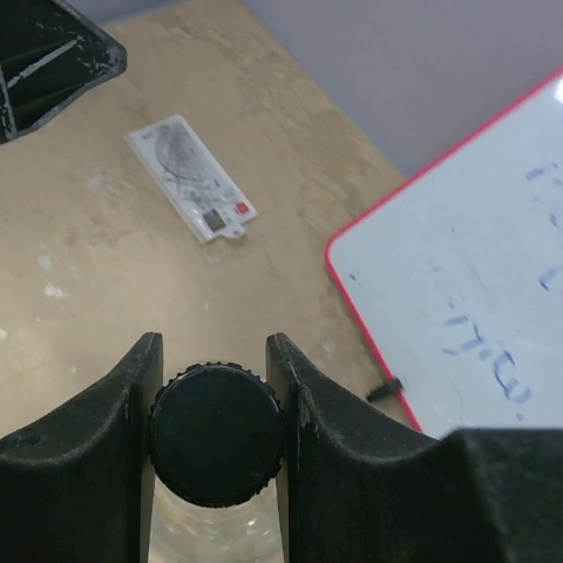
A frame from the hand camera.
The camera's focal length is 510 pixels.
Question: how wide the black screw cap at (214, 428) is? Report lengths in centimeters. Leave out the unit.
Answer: 2.6

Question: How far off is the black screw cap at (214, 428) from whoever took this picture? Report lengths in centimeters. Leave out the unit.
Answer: 10.3

